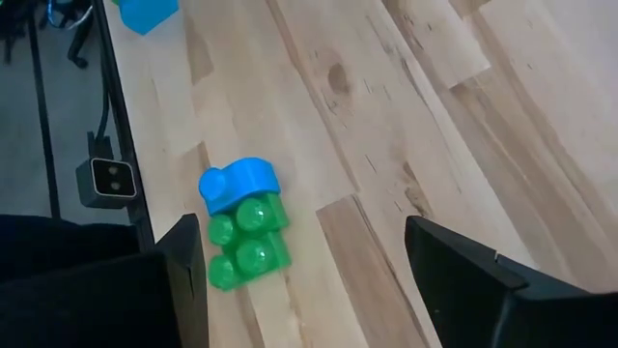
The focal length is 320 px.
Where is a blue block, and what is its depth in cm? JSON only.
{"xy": [245, 179], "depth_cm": 26.0}
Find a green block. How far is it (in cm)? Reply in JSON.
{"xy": [243, 228], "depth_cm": 25.4}
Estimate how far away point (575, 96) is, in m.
0.21
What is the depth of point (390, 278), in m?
0.24
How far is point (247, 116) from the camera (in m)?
0.32
